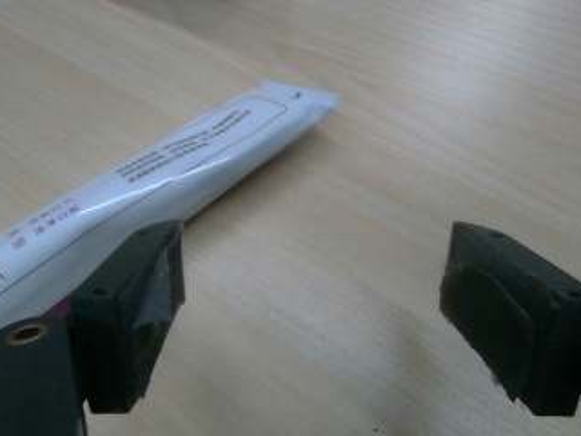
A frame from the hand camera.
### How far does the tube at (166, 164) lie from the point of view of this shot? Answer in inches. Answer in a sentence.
The range from the camera to the tube at (166, 164) is 5.0 inches.

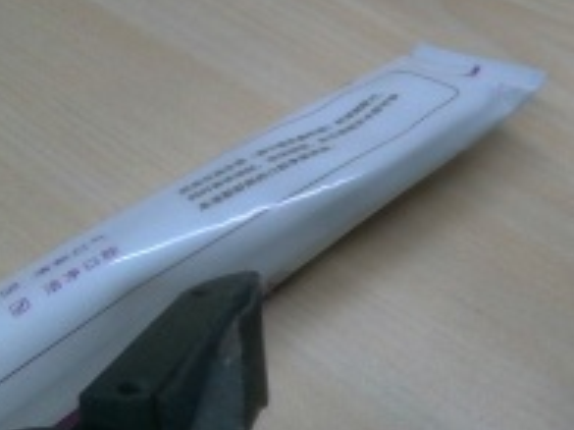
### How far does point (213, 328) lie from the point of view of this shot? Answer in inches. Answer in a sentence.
The range from the camera to point (213, 328) is 3.1 inches.

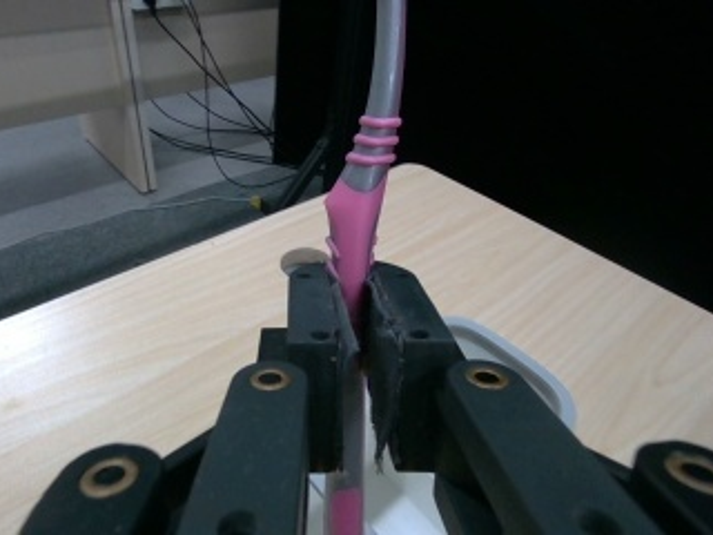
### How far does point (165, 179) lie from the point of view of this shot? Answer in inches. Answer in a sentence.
The range from the camera to point (165, 179) is 67.7 inches.

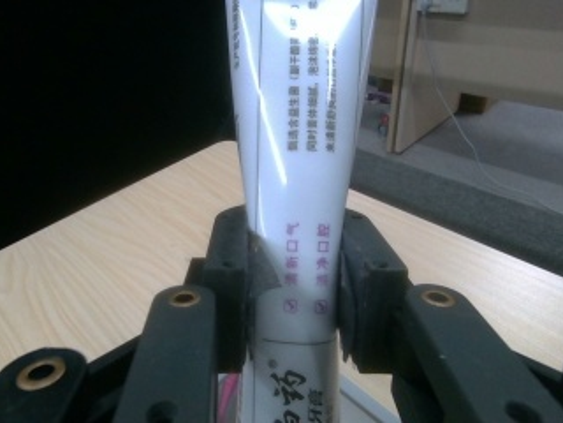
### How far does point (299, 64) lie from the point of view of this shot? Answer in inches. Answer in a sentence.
The range from the camera to point (299, 64) is 3.1 inches.

